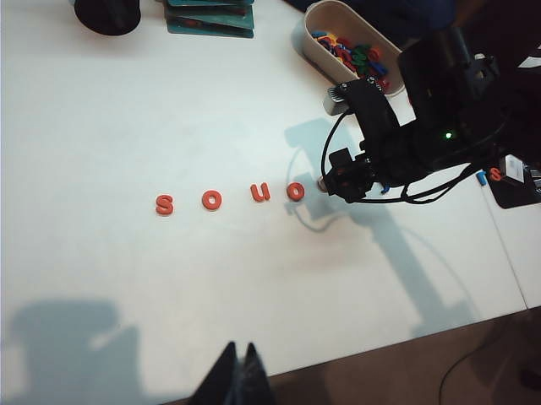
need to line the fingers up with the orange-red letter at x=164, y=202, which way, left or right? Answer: Left.
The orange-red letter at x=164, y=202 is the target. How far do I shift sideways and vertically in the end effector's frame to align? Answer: 129 mm to the left and 141 mm down.
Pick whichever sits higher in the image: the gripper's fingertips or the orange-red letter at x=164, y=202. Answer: The orange-red letter at x=164, y=202.
